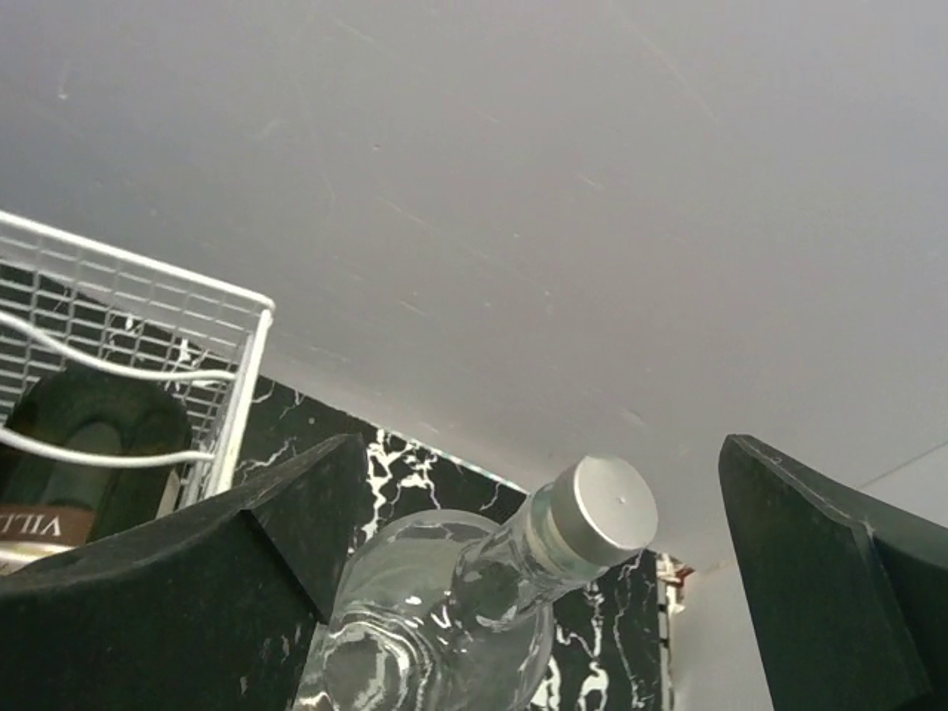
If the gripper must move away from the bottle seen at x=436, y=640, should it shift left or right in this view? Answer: Right
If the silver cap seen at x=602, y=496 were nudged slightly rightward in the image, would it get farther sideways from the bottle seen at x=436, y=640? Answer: Yes
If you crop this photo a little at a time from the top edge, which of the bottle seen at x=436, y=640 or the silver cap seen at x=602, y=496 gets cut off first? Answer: The silver cap
